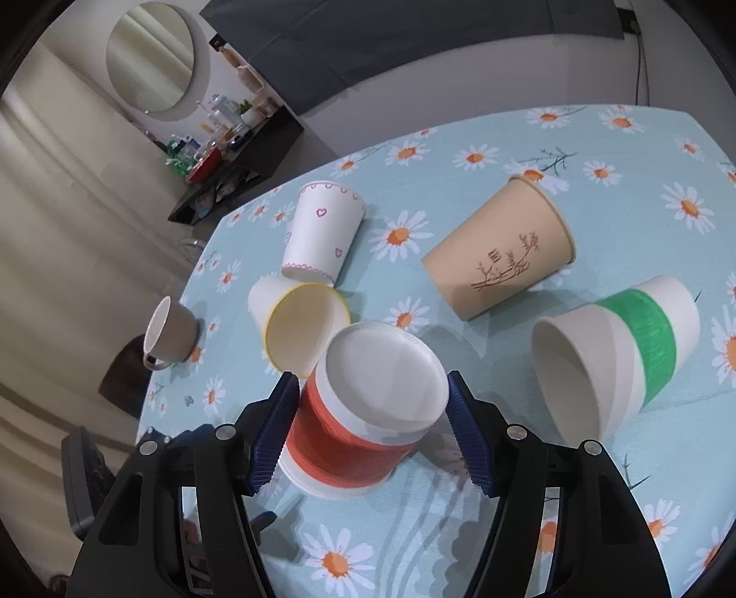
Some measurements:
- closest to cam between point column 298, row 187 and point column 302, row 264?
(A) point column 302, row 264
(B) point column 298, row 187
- (A)
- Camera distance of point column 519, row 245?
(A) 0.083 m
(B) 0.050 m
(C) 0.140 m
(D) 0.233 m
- (C)
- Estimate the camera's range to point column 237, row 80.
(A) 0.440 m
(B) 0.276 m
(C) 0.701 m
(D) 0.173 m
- (C)
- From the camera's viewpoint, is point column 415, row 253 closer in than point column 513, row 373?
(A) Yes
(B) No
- (B)
